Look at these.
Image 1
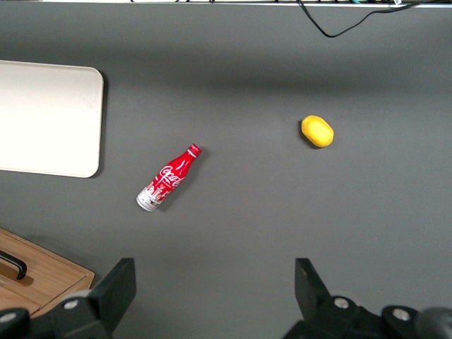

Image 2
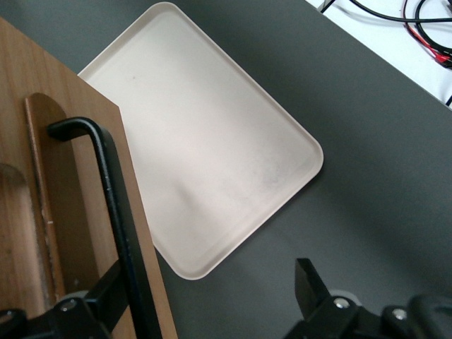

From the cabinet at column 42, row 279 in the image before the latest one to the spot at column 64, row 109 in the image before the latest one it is 398 millimeters.
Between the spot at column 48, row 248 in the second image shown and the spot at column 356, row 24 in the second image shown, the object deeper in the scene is the spot at column 356, row 24 in the second image shown.
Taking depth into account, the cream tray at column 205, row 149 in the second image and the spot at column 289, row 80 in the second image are 161 millimeters apart.
